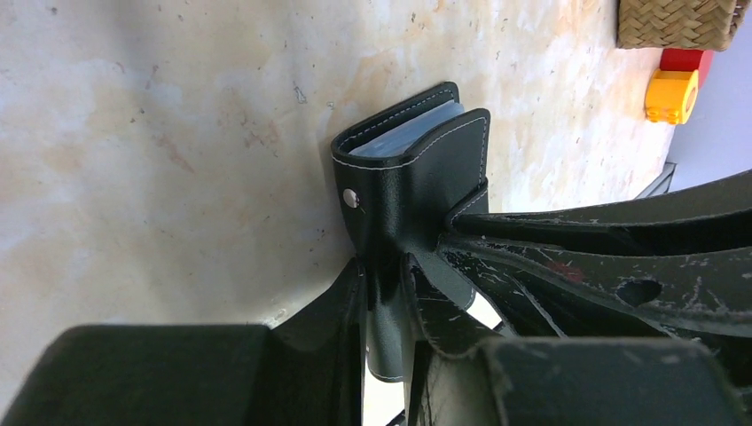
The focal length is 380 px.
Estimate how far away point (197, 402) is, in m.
0.030
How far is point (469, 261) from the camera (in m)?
0.144
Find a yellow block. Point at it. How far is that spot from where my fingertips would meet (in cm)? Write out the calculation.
Where the fingertips would meet: at (382, 263), depth ≈ 14.9 cm
Yellow block: at (675, 84), depth ≈ 35.9 cm
Forward = object depth − fingertip depth = 35.9 − 14.9 = 21.0 cm
Right of the fingertips ≈ 27.8 cm
Down from the fingertips ≈ -14.1 cm
Distance = √(forward² + right² + down²) = √(21.0² + 27.8² + (-14.1)²) = 37.6 cm
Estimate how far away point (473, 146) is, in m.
0.155
